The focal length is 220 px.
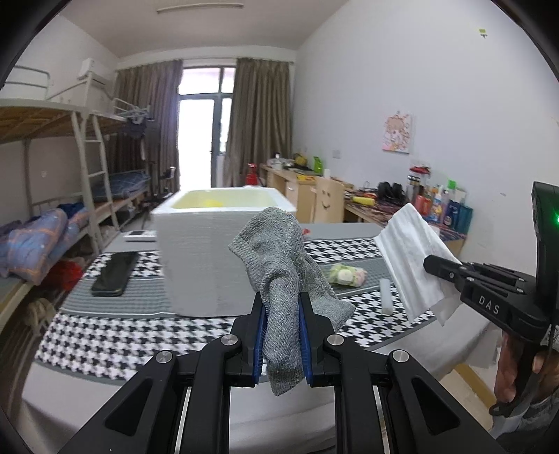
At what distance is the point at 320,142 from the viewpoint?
99.16 inches

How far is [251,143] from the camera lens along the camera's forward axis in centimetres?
339.2

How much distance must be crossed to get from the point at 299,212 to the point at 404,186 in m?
0.94

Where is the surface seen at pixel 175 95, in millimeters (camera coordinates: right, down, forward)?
(-1810, -2528, 2691)

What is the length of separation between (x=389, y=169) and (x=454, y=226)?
0.73 m

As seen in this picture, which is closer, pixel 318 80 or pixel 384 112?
pixel 384 112

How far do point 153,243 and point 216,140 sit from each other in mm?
3498

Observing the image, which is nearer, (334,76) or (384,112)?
(384,112)

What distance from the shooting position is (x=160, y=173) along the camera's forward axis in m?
3.14

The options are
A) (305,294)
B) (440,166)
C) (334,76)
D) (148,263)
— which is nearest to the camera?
(305,294)

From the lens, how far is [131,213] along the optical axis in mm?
2541

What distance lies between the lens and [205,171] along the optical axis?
11.679 ft

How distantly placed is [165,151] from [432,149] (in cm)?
368.5

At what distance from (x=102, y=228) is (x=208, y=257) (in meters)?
2.35

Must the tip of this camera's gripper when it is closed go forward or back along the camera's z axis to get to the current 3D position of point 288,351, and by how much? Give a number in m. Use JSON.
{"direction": "back", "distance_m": 0.042}

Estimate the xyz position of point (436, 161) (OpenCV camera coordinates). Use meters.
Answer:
(0.958, -0.505, 1.003)

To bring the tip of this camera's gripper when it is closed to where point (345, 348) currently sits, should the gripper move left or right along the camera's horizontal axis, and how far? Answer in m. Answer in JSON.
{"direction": "right", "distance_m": 0.024}

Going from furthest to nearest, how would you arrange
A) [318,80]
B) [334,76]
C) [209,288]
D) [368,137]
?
1. [318,80]
2. [334,76]
3. [368,137]
4. [209,288]

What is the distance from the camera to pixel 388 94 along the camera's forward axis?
4.113ft

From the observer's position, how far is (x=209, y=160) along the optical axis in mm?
3497

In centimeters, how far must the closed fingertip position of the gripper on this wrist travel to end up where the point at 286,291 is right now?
3.0

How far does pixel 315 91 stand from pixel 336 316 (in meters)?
3.22

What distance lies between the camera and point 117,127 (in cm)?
200.3

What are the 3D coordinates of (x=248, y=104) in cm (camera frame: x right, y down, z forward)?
(-55.8, -236.5, 309.0)

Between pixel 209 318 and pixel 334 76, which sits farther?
pixel 334 76

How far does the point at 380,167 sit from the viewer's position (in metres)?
1.53

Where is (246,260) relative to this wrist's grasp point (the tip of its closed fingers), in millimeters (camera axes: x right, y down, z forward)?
(-19, -25, -12)
